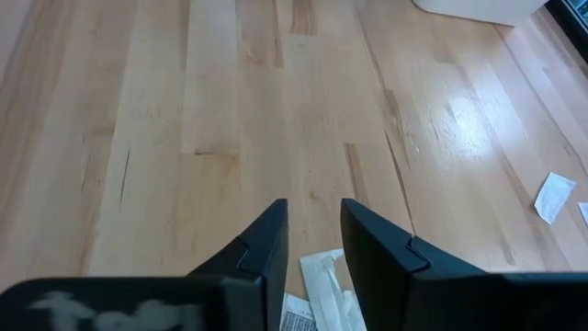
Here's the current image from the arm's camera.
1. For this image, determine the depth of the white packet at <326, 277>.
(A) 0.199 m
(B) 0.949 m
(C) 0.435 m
(A)
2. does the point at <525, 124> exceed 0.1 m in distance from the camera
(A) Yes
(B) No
(A)
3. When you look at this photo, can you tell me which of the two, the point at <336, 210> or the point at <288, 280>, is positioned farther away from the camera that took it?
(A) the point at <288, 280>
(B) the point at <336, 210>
(B)
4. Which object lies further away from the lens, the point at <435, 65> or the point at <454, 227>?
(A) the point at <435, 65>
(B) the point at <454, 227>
(A)
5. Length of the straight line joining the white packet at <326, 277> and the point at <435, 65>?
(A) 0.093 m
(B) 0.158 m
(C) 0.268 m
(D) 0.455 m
(C)
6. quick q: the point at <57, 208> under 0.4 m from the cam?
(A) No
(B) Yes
(B)
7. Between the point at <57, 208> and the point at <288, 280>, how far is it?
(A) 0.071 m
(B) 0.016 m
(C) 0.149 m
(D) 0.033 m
(C)
